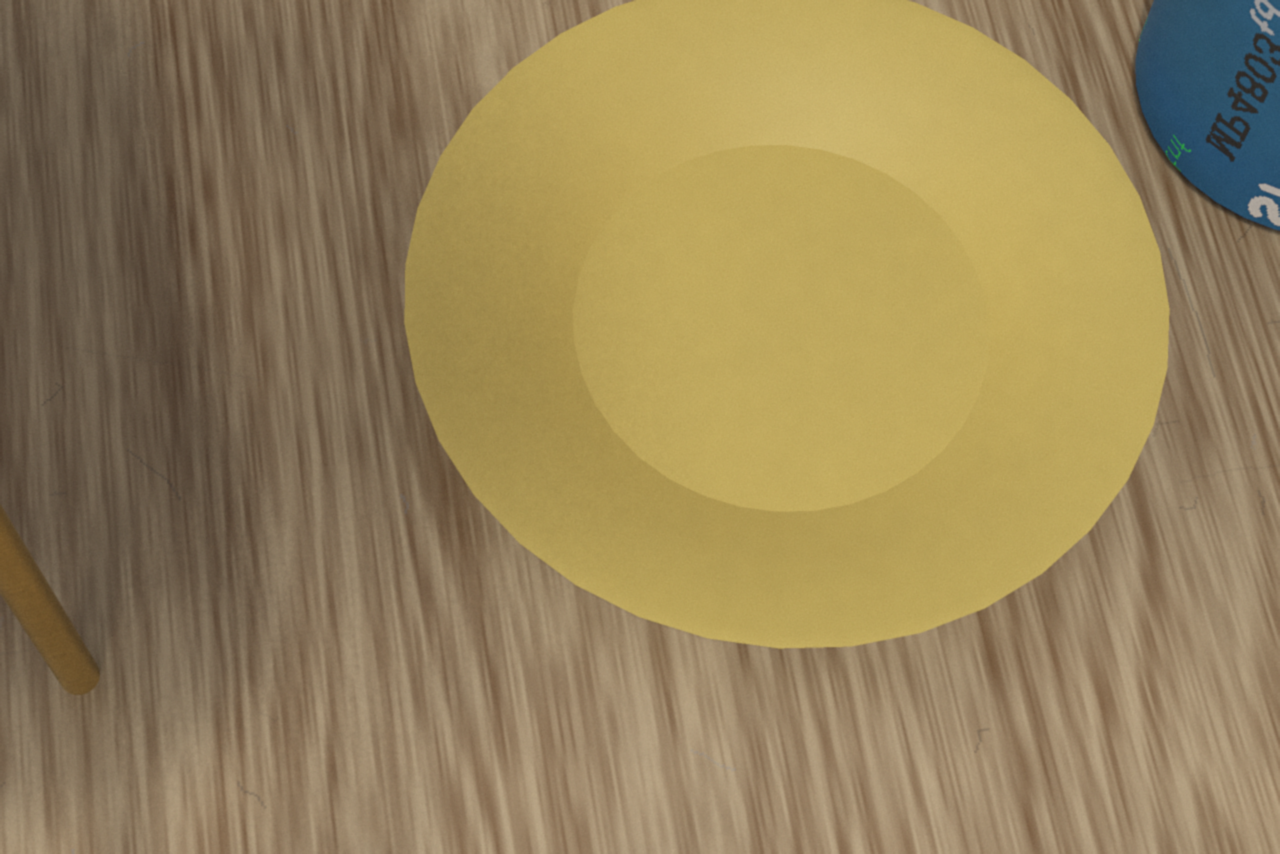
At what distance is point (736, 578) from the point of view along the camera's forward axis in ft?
1.351

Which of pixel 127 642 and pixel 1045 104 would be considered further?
pixel 1045 104

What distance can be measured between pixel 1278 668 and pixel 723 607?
112 millimetres

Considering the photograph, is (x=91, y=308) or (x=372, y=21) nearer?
(x=91, y=308)

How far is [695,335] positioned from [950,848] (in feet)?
0.383

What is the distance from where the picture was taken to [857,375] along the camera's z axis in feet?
1.450

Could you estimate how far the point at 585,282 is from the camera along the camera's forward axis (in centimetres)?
45.0

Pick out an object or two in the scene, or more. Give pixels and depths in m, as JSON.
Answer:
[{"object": "plate", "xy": [786, 316], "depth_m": 0.448}]

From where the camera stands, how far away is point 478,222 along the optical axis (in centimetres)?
44.4

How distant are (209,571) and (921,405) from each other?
14.8 cm

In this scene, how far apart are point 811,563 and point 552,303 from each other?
0.079 m

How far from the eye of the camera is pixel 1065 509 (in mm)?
416

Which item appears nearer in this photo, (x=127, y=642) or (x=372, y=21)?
(x=127, y=642)

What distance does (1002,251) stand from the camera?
45.2cm

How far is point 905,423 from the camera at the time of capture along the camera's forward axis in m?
0.437

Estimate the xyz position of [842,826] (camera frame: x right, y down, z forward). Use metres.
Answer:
(0.038, 0.076, 0.405)

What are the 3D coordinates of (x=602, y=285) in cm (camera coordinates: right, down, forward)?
(-0.8, -3.0, 45.0)

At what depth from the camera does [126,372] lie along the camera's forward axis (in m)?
0.442
